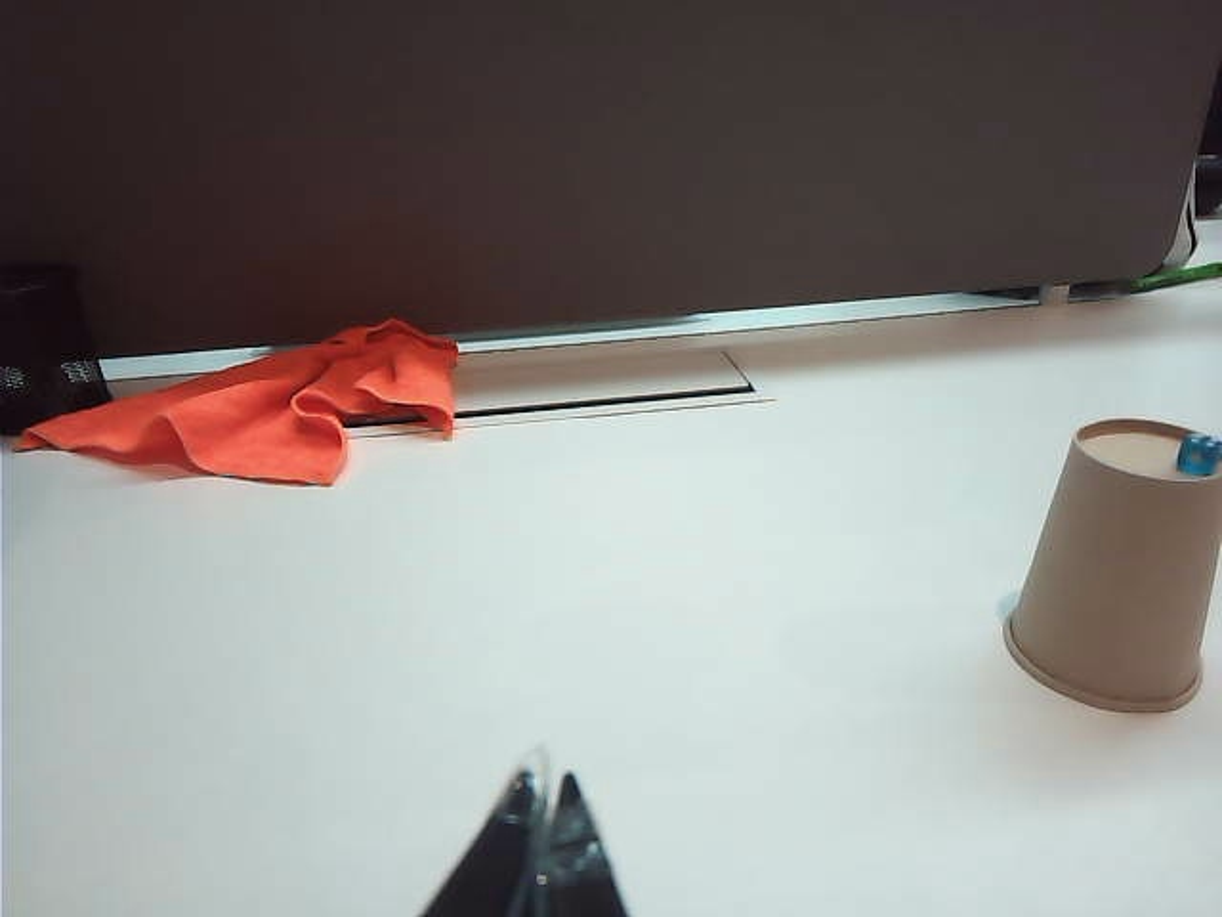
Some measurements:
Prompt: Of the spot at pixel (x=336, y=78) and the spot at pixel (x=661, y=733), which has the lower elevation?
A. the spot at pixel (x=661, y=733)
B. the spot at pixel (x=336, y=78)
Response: A

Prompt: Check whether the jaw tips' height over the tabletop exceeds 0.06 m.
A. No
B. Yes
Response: B

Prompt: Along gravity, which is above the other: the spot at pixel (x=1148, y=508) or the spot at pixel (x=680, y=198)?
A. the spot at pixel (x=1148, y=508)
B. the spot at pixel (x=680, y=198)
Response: B

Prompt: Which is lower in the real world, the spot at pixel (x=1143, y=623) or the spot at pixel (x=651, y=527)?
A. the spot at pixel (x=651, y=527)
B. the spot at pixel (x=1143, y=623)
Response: A

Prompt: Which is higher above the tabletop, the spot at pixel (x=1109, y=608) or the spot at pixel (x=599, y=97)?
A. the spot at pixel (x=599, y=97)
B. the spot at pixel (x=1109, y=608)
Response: A

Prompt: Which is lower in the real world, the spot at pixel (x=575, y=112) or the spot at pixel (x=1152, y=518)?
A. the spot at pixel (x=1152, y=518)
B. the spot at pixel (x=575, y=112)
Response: A

